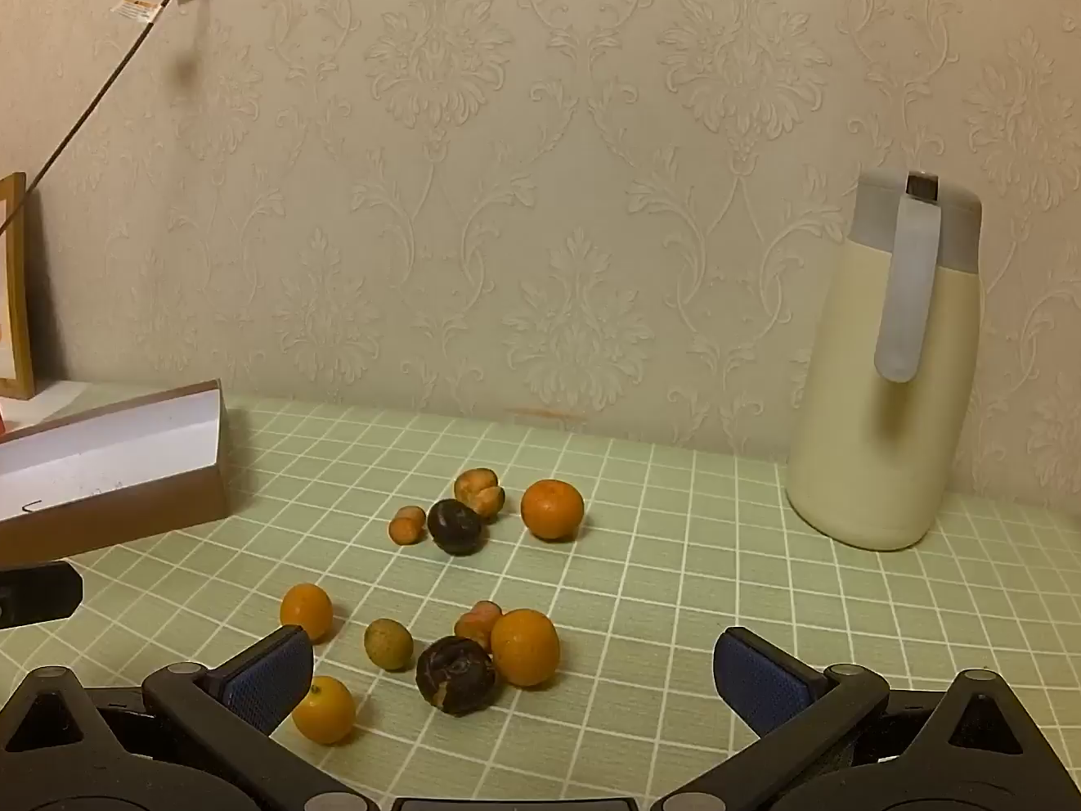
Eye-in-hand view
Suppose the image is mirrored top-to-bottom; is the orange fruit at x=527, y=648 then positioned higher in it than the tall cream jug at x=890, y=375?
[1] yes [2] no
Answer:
1
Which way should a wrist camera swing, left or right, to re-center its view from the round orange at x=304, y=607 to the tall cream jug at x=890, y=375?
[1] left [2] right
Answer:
2
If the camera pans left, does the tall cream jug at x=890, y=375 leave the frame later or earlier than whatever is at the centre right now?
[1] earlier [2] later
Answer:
1
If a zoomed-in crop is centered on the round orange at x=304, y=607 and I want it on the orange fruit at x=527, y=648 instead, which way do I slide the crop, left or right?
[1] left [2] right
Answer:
2
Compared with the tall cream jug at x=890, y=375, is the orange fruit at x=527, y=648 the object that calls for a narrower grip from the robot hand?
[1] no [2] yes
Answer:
2
